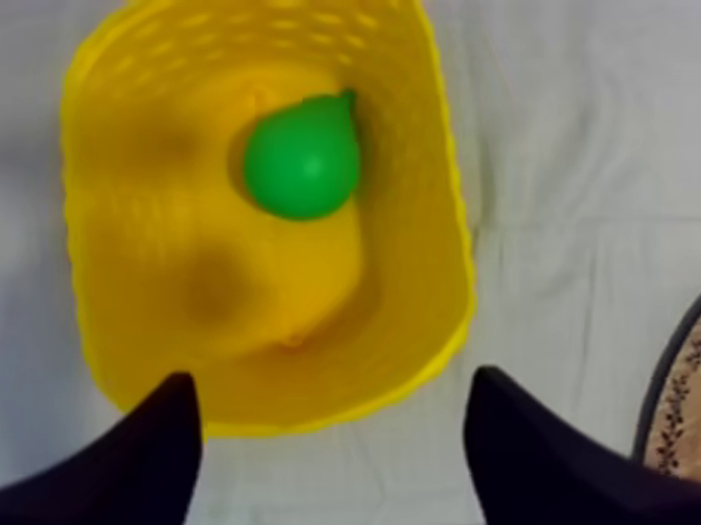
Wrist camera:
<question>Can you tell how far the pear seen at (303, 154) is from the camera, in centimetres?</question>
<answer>I'd estimate 31.3 centimetres.</answer>
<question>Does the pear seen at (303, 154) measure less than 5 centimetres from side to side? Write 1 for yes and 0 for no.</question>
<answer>0</answer>
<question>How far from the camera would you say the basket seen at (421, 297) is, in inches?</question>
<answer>That's 12.1 inches.</answer>
